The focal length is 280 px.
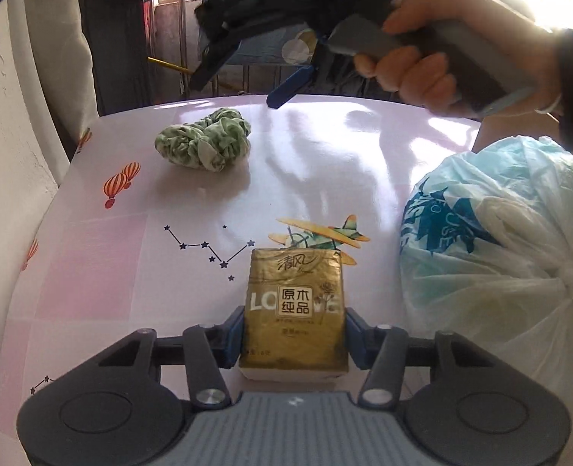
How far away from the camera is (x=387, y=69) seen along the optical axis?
0.16 metres

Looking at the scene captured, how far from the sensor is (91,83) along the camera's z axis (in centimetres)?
26.4

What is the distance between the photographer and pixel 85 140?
0.29m

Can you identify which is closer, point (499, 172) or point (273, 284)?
point (273, 284)

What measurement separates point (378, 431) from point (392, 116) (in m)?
0.39

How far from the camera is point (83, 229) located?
20.3 cm

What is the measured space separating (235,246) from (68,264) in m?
0.14

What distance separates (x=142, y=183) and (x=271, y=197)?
0.12m

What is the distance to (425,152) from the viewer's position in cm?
30.1

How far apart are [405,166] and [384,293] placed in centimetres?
16.2

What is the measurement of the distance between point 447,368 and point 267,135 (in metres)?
0.28

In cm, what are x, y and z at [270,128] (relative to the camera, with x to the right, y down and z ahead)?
(-1.9, -11.8, 30.5)

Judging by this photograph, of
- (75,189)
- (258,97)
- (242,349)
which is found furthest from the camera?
(258,97)

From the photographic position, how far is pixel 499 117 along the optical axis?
25.1 centimetres

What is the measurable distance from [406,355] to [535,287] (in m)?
0.09

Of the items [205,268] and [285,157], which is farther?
[285,157]

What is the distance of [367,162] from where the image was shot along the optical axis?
0.28 metres

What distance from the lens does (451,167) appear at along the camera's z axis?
20.1 cm

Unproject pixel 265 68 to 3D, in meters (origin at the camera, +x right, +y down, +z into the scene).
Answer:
(-0.106, -0.792, 1.190)

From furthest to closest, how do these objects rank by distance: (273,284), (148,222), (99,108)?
(99,108)
(148,222)
(273,284)

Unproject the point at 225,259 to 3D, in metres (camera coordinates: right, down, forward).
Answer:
(-0.042, 0.018, 0.191)

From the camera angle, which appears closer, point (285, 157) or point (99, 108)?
point (285, 157)

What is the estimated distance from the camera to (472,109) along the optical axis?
5.58 inches
